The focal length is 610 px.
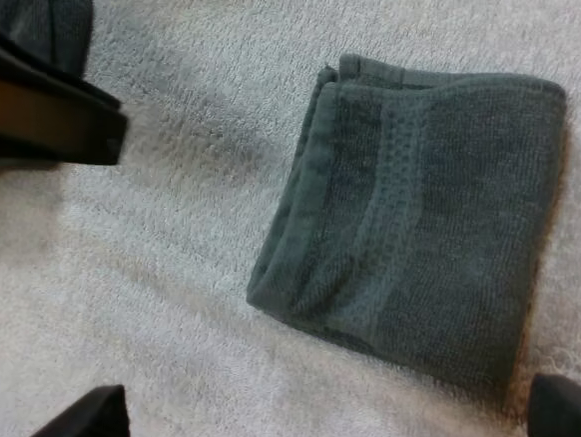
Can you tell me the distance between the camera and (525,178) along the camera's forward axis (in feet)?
0.957

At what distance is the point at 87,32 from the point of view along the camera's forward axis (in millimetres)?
468

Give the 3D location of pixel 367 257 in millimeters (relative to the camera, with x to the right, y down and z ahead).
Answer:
(41, 21, 325)

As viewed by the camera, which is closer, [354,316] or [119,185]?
[354,316]

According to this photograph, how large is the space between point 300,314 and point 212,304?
0.211ft

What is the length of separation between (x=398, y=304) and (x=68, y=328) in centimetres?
23.8

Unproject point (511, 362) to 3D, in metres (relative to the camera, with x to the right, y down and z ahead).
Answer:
(0.102, 0.066, 0.281)

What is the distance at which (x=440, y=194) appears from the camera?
1.028ft

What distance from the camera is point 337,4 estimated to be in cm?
36.9

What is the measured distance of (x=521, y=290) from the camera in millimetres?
280

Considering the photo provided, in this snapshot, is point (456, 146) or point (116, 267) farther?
point (116, 267)

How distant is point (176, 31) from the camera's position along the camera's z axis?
42.6cm

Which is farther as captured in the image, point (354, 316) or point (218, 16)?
point (218, 16)

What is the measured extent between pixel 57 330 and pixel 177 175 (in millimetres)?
139

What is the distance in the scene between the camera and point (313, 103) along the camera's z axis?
0.361 meters

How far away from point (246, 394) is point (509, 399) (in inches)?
5.69

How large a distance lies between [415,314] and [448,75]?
12.9 cm

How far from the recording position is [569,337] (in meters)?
0.280

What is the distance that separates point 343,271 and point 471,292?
6.9 centimetres

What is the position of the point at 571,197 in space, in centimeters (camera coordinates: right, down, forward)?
(13.3, -1.0, 29.0)

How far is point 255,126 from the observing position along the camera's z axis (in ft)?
1.249
